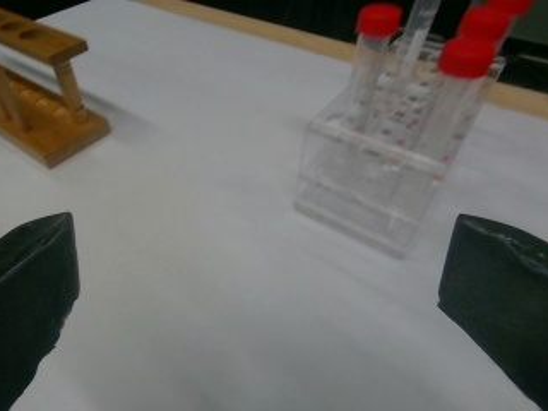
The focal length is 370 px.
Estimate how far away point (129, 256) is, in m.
0.245
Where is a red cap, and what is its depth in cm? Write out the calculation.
Location: (379, 28)
Edge pixels: (358, 20), (399, 20)
Size in the image = 399 - 358 = 41 px
Actual size ~ 2.1 cm
Distance from the camera = focal length * actual size / size in the image = 370 * 2.1 / 41 = 19.0 cm
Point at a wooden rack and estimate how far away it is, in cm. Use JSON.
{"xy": [43, 120], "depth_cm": 33.5}
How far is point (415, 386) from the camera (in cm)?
18.3
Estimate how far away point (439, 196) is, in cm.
27.7
